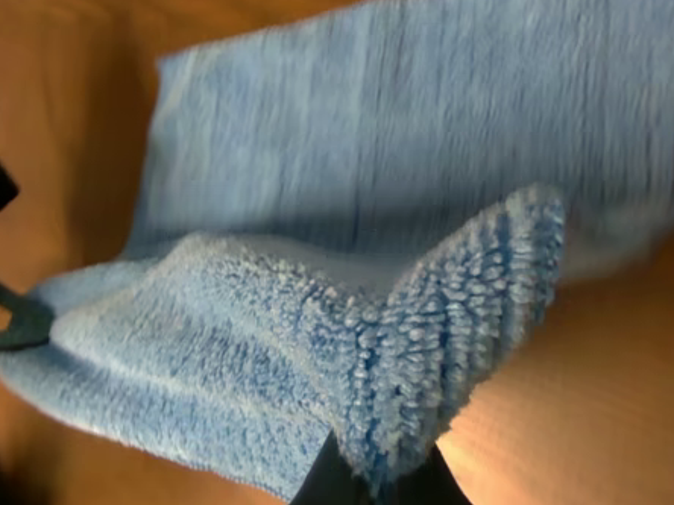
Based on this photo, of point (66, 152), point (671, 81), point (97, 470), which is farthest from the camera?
point (66, 152)

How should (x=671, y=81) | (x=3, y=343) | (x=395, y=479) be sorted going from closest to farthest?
(x=395, y=479) < (x=671, y=81) < (x=3, y=343)

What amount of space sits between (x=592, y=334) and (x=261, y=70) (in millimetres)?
222

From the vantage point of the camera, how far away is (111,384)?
23.0cm

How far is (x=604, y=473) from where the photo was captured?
0.536 ft

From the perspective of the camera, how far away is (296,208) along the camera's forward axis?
257 mm

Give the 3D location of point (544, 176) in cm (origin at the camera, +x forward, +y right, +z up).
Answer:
(18.6, 8.1, 3.0)

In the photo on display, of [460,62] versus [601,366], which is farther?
[460,62]

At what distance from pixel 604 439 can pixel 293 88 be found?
220 millimetres

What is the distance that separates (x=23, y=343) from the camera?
268mm

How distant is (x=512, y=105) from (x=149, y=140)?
0.815 feet

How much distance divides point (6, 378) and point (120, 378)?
0.10 metres

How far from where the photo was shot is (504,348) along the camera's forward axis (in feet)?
0.31

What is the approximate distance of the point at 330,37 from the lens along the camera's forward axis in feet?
0.84

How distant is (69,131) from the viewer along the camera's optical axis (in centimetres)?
41.4

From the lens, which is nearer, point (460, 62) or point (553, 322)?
point (553, 322)

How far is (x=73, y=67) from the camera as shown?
0.42m

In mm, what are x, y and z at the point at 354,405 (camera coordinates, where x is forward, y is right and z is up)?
(84, 3, -26)

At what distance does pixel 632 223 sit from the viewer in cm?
16.6

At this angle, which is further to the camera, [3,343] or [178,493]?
[178,493]

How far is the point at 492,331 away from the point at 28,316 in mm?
271

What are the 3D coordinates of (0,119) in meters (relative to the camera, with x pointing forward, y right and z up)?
(0.495, -0.322, 0.129)

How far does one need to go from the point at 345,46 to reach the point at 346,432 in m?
0.22
